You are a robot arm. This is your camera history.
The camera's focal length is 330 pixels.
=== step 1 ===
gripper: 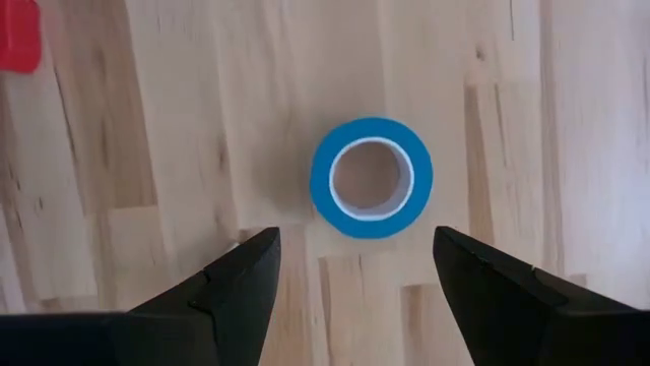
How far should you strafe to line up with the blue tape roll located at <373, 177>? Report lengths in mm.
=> 13mm right
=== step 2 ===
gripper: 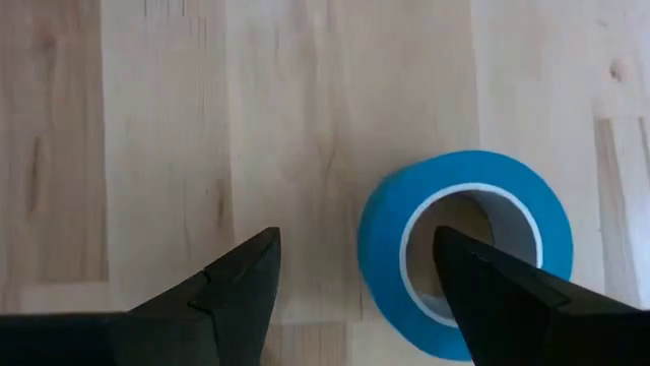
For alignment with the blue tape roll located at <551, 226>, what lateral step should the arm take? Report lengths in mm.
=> 53mm right
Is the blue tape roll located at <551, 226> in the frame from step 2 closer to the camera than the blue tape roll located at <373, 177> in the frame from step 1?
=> yes
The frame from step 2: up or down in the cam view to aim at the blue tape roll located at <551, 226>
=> up
